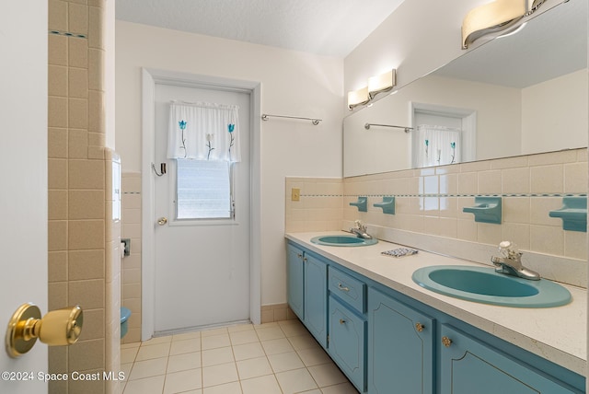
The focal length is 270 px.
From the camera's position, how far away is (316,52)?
2.54m

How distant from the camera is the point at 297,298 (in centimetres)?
221

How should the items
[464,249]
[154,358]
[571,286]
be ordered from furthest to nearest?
[154,358], [464,249], [571,286]

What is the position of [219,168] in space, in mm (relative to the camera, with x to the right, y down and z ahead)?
(-683, -256, 2451)

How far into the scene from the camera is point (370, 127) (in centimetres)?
223

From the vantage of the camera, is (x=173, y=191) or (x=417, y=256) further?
(x=173, y=191)

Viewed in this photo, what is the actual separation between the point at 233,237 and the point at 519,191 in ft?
6.79

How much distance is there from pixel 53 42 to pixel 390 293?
5.33ft

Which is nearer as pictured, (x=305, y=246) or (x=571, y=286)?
(x=571, y=286)

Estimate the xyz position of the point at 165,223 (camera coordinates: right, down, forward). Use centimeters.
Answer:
(-111, 22, 230)

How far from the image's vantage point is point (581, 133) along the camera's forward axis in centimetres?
100

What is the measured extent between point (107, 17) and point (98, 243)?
35.7 inches

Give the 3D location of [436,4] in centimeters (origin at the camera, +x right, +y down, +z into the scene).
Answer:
(86, -117, 164)

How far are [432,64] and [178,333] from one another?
9.10 feet

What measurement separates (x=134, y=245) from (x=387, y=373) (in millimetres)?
1940

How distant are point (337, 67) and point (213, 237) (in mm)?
2013

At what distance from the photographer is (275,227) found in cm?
244

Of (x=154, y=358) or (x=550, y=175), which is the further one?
(x=154, y=358)

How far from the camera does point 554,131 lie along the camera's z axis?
3.58 feet

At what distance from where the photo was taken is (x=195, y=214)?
2.40 metres

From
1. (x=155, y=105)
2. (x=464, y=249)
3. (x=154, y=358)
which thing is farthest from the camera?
(x=155, y=105)

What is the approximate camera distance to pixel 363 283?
4.37 feet

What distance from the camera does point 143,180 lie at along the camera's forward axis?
2111 millimetres
